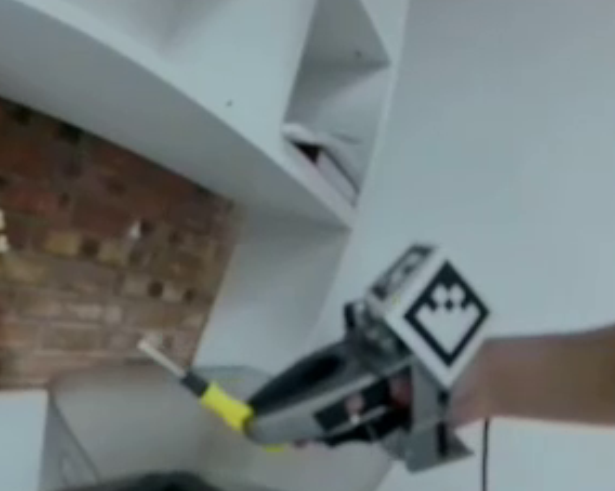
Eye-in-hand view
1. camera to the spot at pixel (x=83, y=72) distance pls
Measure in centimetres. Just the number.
22.4
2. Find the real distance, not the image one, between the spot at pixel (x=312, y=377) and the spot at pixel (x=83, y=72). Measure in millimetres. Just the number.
329
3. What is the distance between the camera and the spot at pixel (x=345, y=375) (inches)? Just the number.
9.2
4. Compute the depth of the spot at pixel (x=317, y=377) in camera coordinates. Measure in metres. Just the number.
0.274
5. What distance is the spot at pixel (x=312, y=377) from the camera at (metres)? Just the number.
0.275
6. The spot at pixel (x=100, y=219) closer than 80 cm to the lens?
yep
